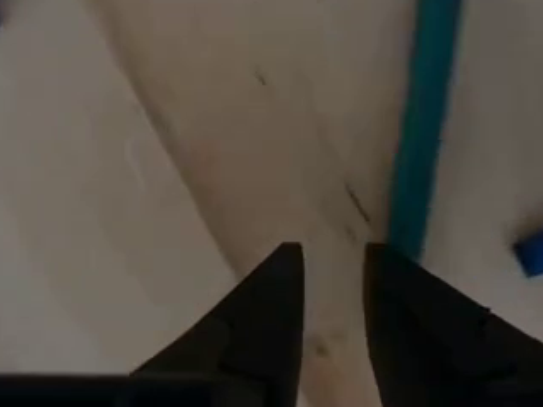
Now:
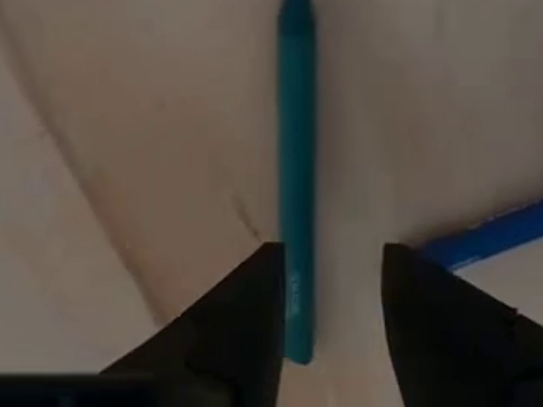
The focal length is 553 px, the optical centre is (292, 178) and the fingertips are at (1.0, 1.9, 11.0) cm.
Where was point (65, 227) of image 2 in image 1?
[161, 214]
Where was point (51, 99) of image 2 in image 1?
[148, 74]
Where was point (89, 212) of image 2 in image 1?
[186, 197]
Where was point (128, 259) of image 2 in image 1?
[225, 248]
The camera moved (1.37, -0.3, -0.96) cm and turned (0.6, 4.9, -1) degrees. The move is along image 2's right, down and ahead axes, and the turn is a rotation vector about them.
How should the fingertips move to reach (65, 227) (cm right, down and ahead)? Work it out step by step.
In image 1: (161, 214)
Lens distortion: small
Corrected for the turn = (161, 214) rotated by (-0.6, -4.9, 1) degrees = (109, 218)
Disparity in x = 109 − 65 = 44 px
Pixels from centre = 109 − 292 = -183 px
Depth = (focal length × move right − pixels from centre × move ahead) ÷ disparity = (553 × 1.37 − (-183) × (-0.96)) ÷ 44 = (757.61 − 175.68) ÷ 44 = 581.93 ÷ 44 = 13.2 cm
Right of the camera = (x − centre x) × depth ÷ focal length = (65 − 292) × 13.2 ÷ 553 = -5.4 cm
Down from the camera = (y − centre y) × depth ÷ focal length = (227 − 178) × 13.2 ÷ 553 = 1.2 cm
Offset = (right, down, depth) − fingertips = (-5.4, 1.2, 13.2) − (1.0, 1.9, 11.0) = (-6.4, -0.7, 2.2) cm
Between the fingers? no
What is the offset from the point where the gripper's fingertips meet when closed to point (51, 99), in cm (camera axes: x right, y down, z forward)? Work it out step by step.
In image 1: (148, 74)
Lens distortion: small
Corrected for the turn = (148, 74) rotated by (-0.6, -4.9, 1) degrees = (98, 74)
Disparity in x = 98 − 51 = 47 px
Pixels from centre = 98 − 292 = -194 px
Depth = (focal length × move right − pixels from centre × move ahead) ÷ disparity = (553 × 1.37 − (-194) × (-0.96)) ÷ 47 = (757.61 − 186.24) ÷ 47 = 571.37 ÷ 47 = 12.2 cm
Right of the camera = (x − centre x) × depth ÷ focal length = (51 − 292) × 12.2 ÷ 553 = -5.3 cm
Down from the camera = (y − centre y) × depth ÷ focal length = (99 − 178) × 12.2 ÷ 553 = -1.7 cm
Offset = (right, down, depth) − fingertips = (-5.3, -1.7, 12.2) − (1.0, 1.9, 11.0) = (-6.3, -3.6, 1.2) cm
Between the fingers? no
